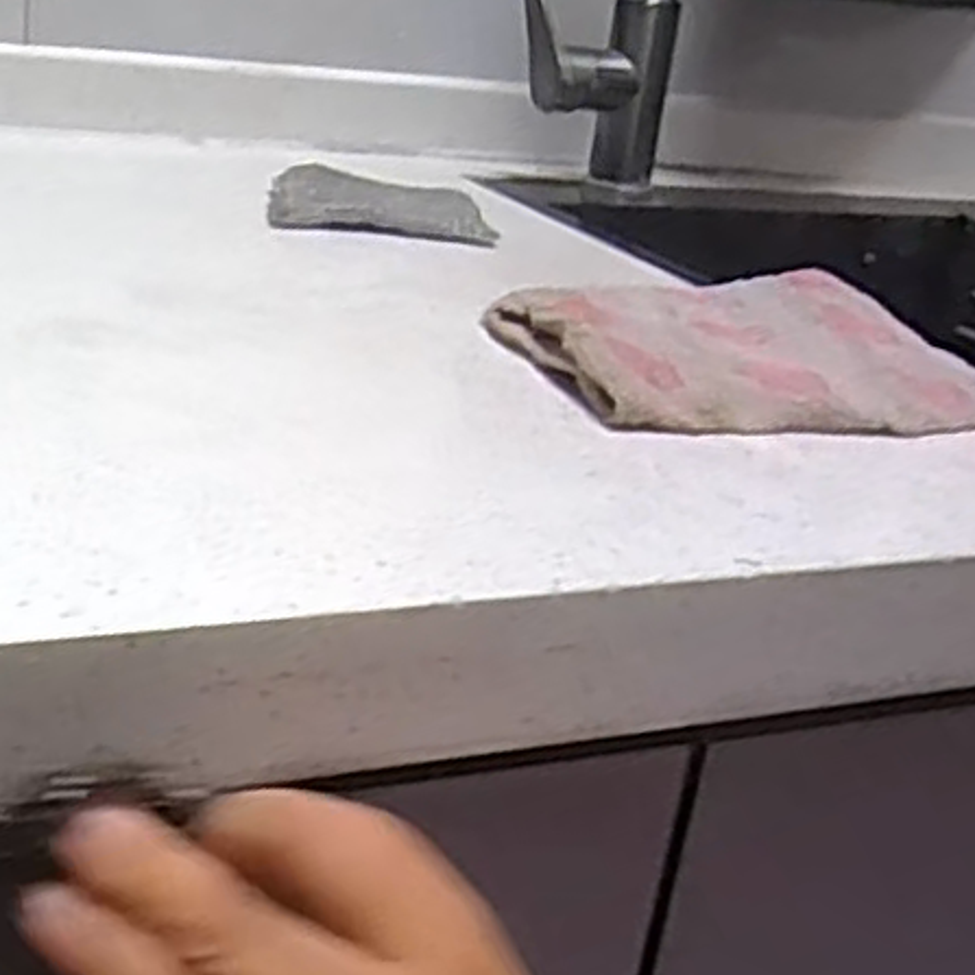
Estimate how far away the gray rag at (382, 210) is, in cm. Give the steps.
Opposite edges: (265, 211), (497, 232)
Real size ~ 12.2 cm
Apparent size = sqrt((497 - 265)**2 + (232 - 211)**2) = 233 px
Focal length ~ 1310 px
Distance = focal length * real size / apparent size = 1310 * 12.2 / 233 = 68.6 cm
